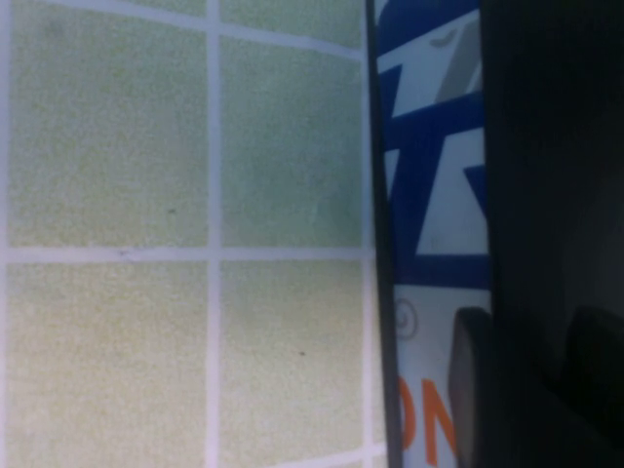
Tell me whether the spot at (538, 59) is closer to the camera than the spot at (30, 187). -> no
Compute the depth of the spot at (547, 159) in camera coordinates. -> about 13.0 cm
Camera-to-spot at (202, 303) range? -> about 12.2 cm
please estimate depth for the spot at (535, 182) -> about 12.7 cm
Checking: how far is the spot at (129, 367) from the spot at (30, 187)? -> about 3.8 cm
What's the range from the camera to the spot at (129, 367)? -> about 11.4 cm
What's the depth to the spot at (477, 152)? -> about 12.2 cm
